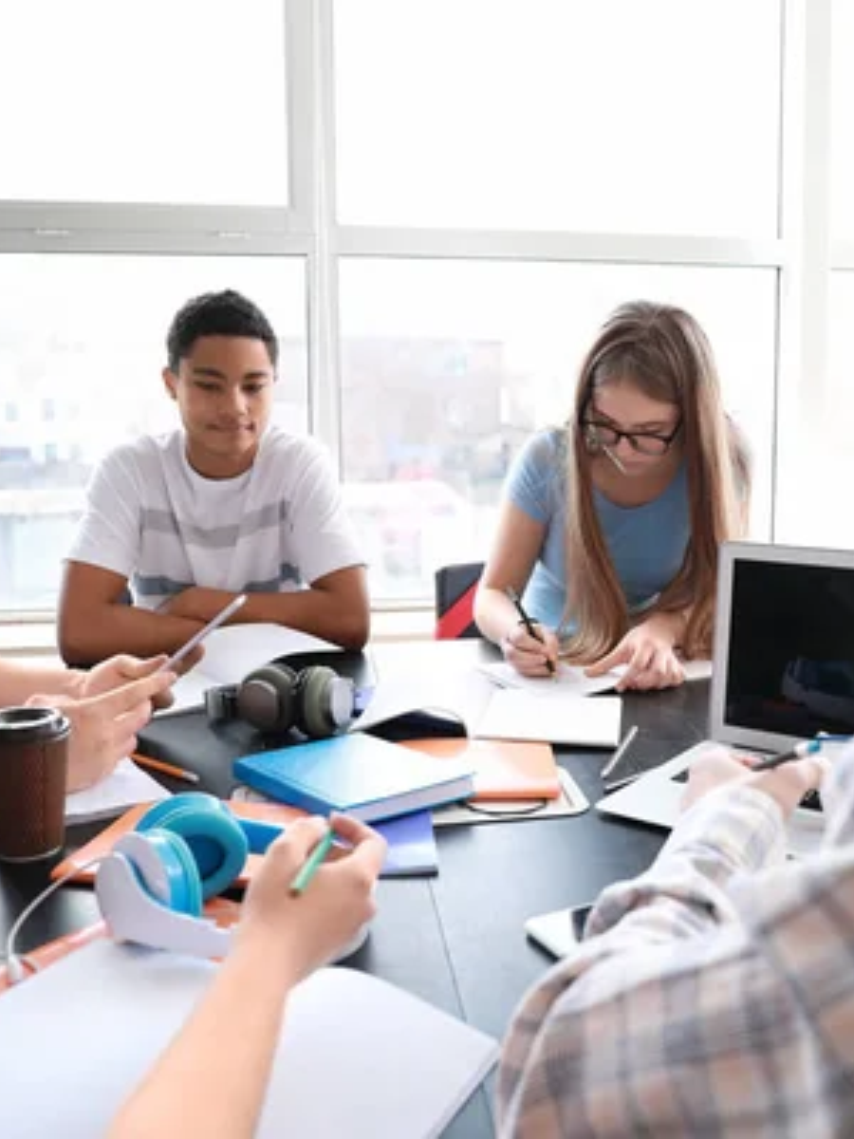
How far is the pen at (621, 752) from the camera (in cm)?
151.0
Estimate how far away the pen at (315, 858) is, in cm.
90.6
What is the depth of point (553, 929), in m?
1.02
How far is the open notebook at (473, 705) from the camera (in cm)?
168.0
